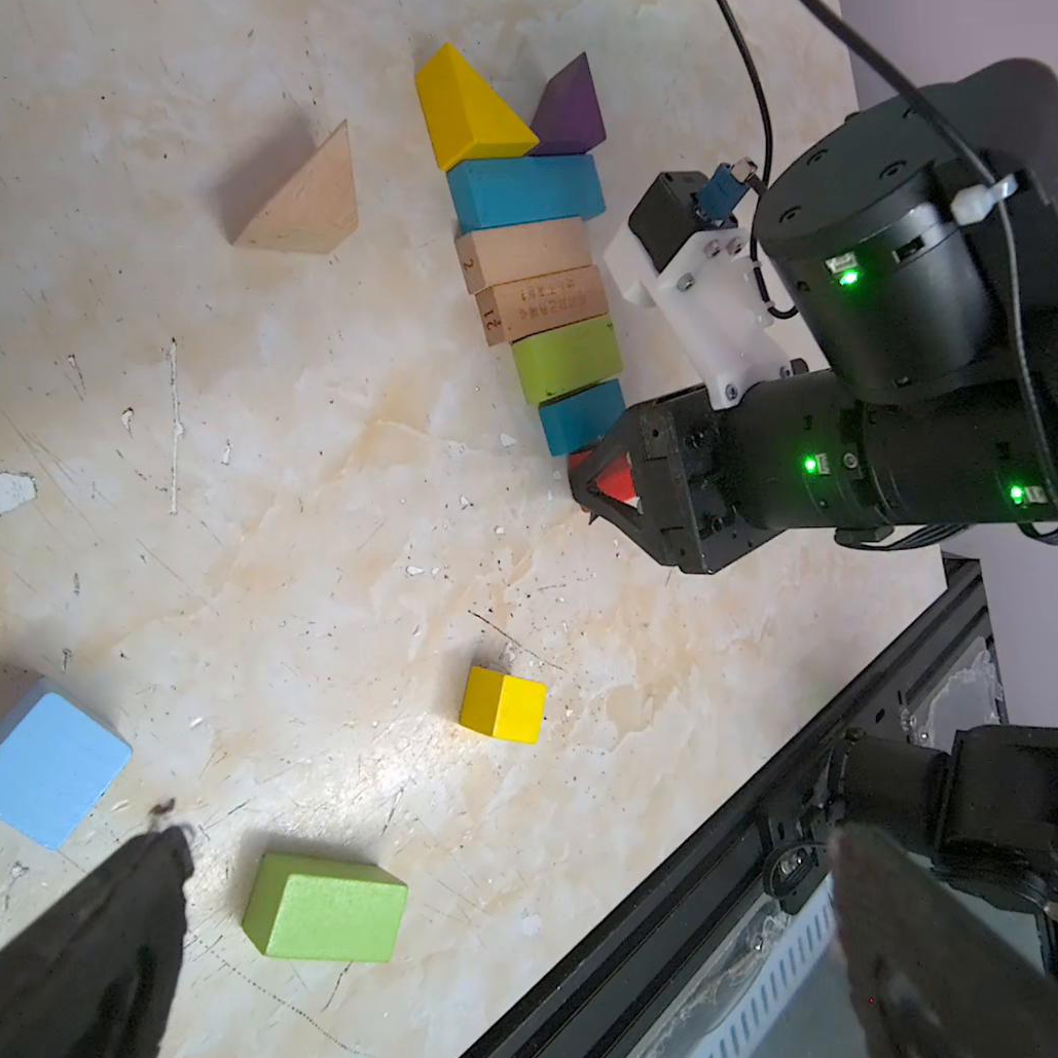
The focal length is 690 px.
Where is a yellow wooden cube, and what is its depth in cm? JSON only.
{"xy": [500, 703], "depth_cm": 29.1}
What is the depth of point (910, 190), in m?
0.174
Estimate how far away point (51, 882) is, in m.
0.213
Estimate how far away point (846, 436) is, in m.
0.238
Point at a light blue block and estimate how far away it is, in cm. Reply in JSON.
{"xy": [47, 763], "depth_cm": 19.0}
